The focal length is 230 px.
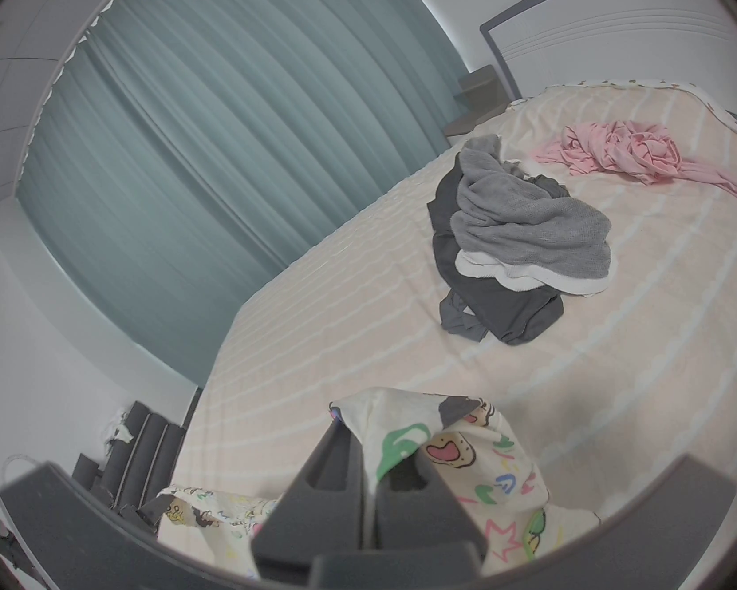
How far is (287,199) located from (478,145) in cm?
112.7

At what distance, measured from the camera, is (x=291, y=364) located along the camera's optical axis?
1.762ft

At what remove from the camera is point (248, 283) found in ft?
4.703

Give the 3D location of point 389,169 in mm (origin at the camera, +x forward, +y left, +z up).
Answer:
(1234, -130, 731)

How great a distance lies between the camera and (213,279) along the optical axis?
4.498 feet

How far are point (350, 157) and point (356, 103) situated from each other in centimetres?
30.8

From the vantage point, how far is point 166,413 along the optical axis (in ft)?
4.851

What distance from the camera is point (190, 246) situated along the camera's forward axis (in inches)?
47.93

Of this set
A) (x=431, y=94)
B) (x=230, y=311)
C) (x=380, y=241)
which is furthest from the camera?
(x=230, y=311)

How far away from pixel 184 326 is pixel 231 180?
1.228 metres

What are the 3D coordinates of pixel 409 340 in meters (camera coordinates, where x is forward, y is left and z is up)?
(0.374, -0.068, -0.075)

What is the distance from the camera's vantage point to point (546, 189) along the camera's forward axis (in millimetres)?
319

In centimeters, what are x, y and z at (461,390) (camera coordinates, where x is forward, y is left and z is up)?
(26.6, -11.6, -12.0)

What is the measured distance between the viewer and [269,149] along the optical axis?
1.048 m

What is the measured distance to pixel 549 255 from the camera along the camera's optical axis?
25.3cm

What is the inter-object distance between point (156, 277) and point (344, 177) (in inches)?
58.82

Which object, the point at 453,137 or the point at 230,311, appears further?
the point at 230,311

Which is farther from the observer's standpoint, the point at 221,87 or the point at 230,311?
the point at 230,311

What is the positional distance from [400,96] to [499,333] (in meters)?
1.386

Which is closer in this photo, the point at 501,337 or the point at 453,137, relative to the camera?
the point at 501,337

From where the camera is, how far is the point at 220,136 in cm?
94.1

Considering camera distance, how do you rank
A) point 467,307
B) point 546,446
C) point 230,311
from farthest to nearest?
1. point 230,311
2. point 467,307
3. point 546,446

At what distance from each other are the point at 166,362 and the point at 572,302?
2.686 meters
